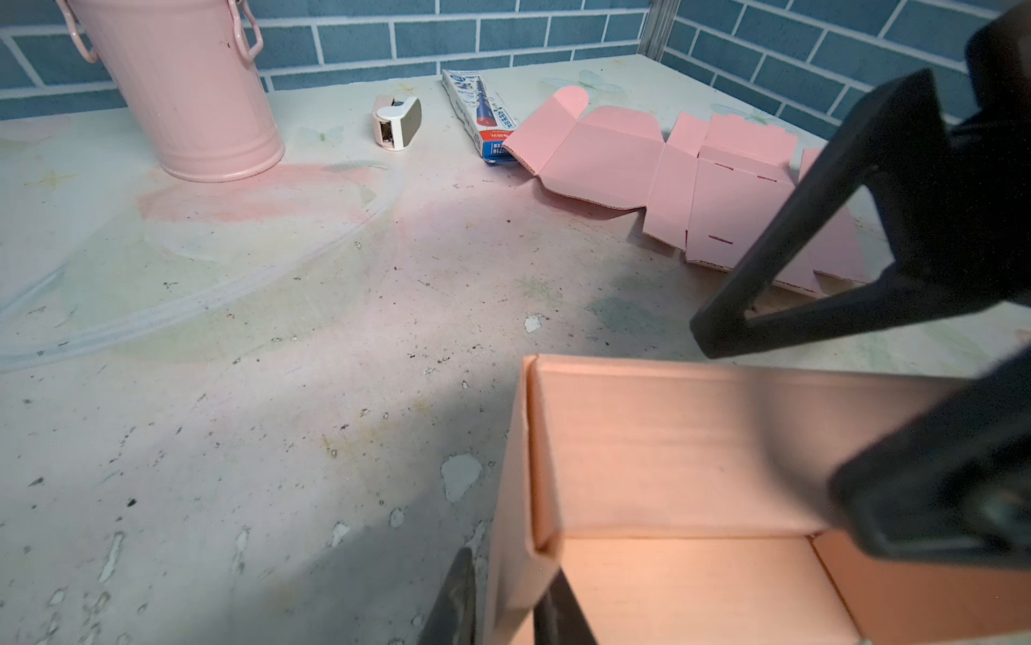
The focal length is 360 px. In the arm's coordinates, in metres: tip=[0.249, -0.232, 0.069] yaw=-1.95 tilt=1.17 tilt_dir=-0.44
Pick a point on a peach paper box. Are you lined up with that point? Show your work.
Peach paper box: pixel (603, 451)
Spot straight below the gripper: (478, 603)
Offset right in the picture ~ 0.014 m
Offset up in the picture ~ 0.009 m
Picture right, in the arm's axes = (cos(yaw), sin(yaw)) = (cos(-1.95), sin(-1.95)) = (-0.370, -0.929)
Picture up, in the arm's axes = (-sin(yaw), cos(yaw)) = (0.929, -0.370)
Move = offset right * picture right + offset up * picture up = 0.014 * (-0.370, -0.929) + 0.009 * (0.929, -0.370) = (0.003, -0.016) m
New position = tip + move = (0.249, -0.232) + (0.003, -0.016) = (0.252, -0.248) m
Length of the move = sqrt(0.003**2 + (-0.016)**2) = 0.016 m
Lined up (within 0.02 m)? 0.016 < 0.02, so yes
